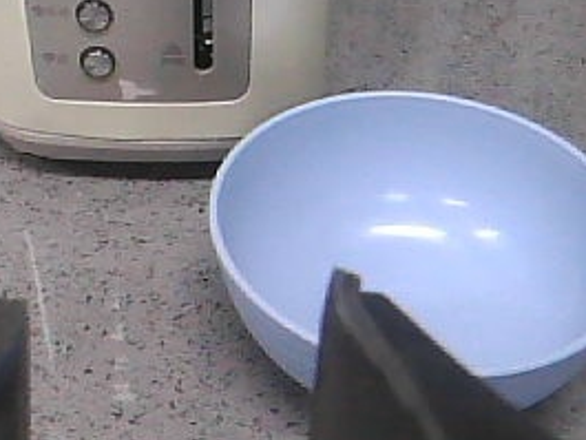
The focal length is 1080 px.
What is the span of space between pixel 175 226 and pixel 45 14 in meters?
0.10

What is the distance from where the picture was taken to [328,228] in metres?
0.40

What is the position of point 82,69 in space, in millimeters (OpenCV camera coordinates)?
(-79, -56, 399)

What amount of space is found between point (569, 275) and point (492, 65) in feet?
0.56

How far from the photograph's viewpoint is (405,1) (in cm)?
56.1

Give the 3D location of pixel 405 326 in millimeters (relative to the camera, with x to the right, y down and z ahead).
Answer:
(11, 10, 111)

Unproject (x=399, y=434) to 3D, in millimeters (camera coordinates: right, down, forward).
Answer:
(9, 18, 96)

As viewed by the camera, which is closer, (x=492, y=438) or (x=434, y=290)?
(x=492, y=438)

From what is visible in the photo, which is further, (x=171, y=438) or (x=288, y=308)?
(x=288, y=308)

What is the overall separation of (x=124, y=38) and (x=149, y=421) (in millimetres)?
136

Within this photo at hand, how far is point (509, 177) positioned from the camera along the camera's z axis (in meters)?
0.40

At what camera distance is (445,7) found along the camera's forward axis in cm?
55.6

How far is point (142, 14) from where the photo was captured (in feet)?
1.26

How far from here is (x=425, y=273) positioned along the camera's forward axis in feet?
1.31

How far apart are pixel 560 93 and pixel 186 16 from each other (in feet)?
0.64

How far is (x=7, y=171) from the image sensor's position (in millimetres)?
444

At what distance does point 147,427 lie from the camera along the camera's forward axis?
353mm

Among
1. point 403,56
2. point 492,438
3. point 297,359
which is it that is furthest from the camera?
point 403,56

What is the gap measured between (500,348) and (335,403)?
266 millimetres

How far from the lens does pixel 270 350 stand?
13.48 inches

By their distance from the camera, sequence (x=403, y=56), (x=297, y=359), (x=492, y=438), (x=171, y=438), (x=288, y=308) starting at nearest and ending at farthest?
(x=492, y=438), (x=297, y=359), (x=171, y=438), (x=288, y=308), (x=403, y=56)

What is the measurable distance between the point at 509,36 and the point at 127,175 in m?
0.21

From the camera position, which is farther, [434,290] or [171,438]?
[434,290]
